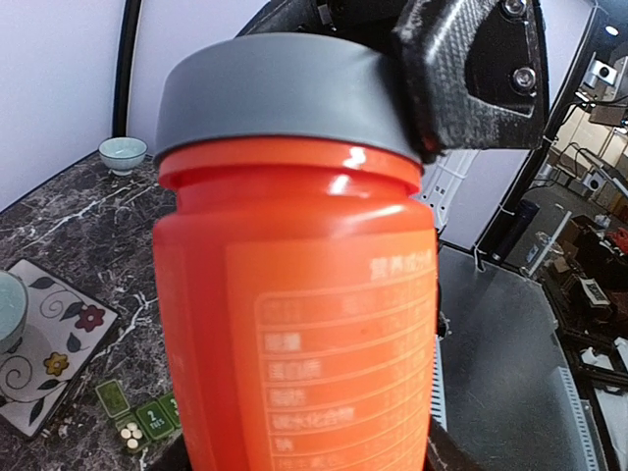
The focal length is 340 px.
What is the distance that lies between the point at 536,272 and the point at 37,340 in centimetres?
112.0

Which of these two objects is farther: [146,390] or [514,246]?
[514,246]

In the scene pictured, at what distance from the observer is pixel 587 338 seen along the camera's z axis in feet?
2.058

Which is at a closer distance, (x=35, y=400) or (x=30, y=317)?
(x=35, y=400)

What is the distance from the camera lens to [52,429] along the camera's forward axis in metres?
0.251

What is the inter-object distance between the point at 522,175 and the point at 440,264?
0.300 m

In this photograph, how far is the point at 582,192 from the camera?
674 mm

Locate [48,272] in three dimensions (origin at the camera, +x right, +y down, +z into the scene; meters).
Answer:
(-0.373, 0.051, 0.388)

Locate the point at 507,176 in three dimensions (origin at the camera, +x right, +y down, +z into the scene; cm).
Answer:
(48.9, -14.7, 70.7)

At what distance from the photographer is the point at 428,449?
0.065 metres

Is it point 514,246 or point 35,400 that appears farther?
point 514,246

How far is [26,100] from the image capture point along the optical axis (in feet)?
1.491

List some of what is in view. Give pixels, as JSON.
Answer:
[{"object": "bowl", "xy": [4, 309]}]

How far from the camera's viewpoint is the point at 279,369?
0.162 feet

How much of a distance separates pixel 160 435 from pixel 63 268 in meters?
0.480

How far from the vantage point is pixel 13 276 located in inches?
11.98

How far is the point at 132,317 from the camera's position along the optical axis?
408 millimetres

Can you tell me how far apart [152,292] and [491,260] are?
80.0cm
